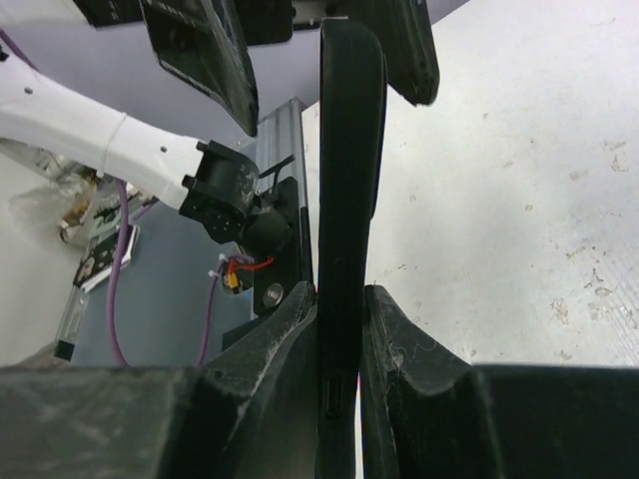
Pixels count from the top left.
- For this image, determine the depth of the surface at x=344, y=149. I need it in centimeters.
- 9.1 centimeters
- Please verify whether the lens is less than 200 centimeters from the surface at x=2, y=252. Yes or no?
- no
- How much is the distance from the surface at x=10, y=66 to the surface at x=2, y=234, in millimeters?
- 2566 millimeters
